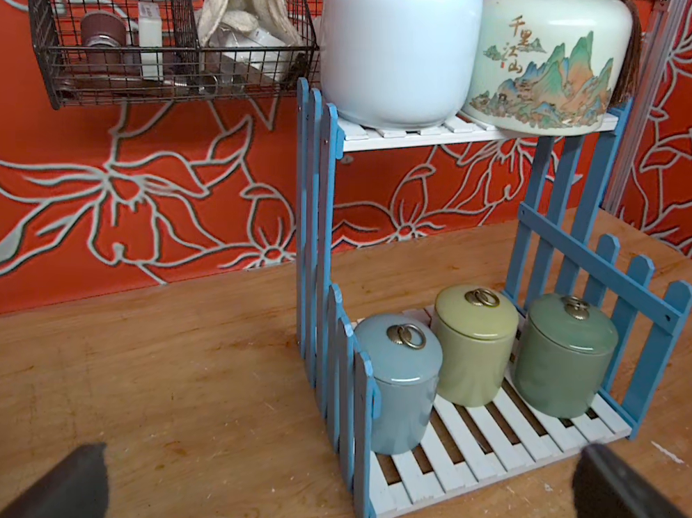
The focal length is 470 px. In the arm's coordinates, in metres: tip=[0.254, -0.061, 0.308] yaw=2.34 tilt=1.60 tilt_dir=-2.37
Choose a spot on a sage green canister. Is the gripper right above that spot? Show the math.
Sage green canister: at (571, 336)
Going straight down, the gripper lands: below the image
Offset right in the image ≈ 0.227 m
Offset up in the image ≈ 0.275 m
Image right, in the arm's axes = (cos(yaw), sin(yaw)) = (cos(2.34), sin(2.34)) = (-0.696, 0.718)
Image up, in the arm's axes = (-sin(yaw), cos(yaw)) = (-0.718, -0.696)
Move = offset right * image right + offset up * image up = 0.227 * (-0.696, 0.718) + 0.275 * (-0.718, -0.696) = (-0.355, -0.028) m
Goal = tip + move = (0.254, -0.061) + (-0.355, -0.028) = (-0.101, -0.089) m
Length of the move = sqrt((-0.355)^2 + (-0.028)^2) = 0.356 m
Lined up (within 0.02 m)? 0.356 >= 0.02, so no
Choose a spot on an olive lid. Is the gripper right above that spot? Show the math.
Olive lid: at (477, 313)
Going straight down, the gripper lands: below the image
Offset right in the image ≈ 0.144 m
Offset up in the image ≈ 0.293 m
Image right, in the arm's axes = (cos(yaw), sin(yaw)) = (cos(2.34), sin(2.34)) = (-0.696, 0.718)
Image up, in the arm's axes = (-sin(yaw), cos(yaw)) = (-0.718, -0.696)
Move = offset right * image right + offset up * image up = 0.144 * (-0.696, 0.718) + 0.293 * (-0.718, -0.696) = (-0.311, -0.101) m
Goal = tip + move = (0.254, -0.061) + (-0.311, -0.101) = (-0.057, -0.162) m
Length of the move = sqrt((-0.311)^2 + (-0.101)^2) = 0.327 m
Lined up (within 0.02 m)? 0.327 >= 0.02, so no
